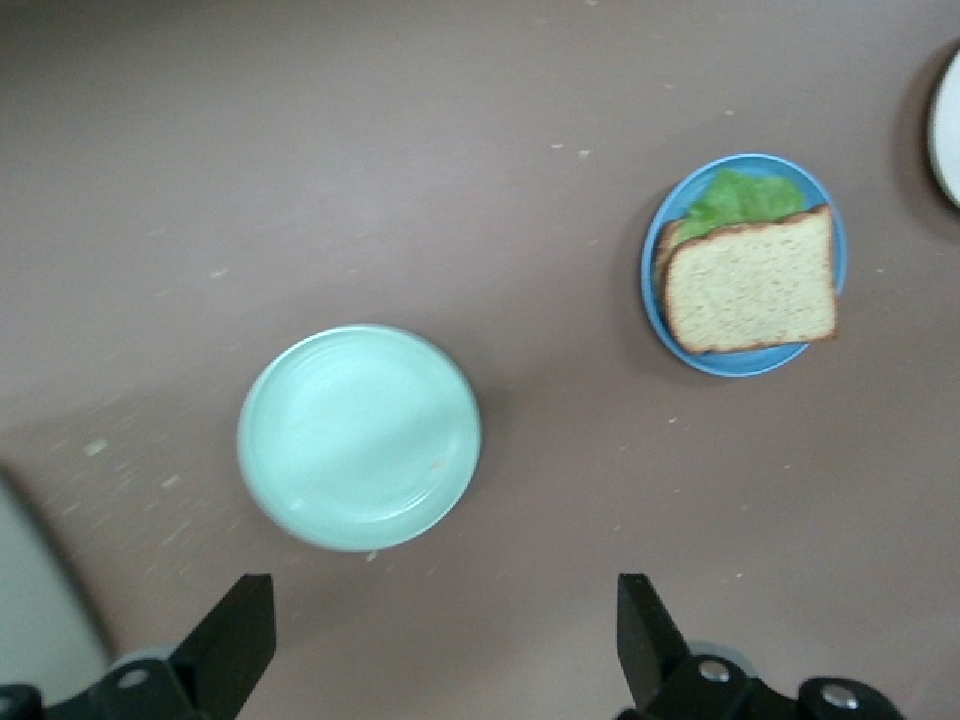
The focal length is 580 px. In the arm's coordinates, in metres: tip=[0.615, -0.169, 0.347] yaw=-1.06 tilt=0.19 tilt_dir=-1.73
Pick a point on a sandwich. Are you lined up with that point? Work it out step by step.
Sandwich: pixel (750, 281)
Where the gripper would land: (413, 360)
Offset right in the picture ~ 0.289 m
Offset up in the picture ~ 0.059 m
Picture right, in the arm's axes = (cos(yaw), sin(yaw)) = (cos(-1.06), sin(-1.06)) = (0.489, -0.872)
Picture up, in the arm's axes = (-sin(yaw), cos(yaw)) = (0.872, 0.489)
Move = offset right * picture right + offset up * picture up = 0.289 * (0.489, -0.872) + 0.059 * (0.872, 0.489) = (0.193, -0.223) m
Target = tip + move = (0.615, -0.169) + (0.193, -0.223) = (0.808, -0.392) m
Distance to move = sqrt(0.193**2 + (-0.223)**2) = 0.295 m
Lined up (within 0.02 m)? 0.295 >= 0.02, so no
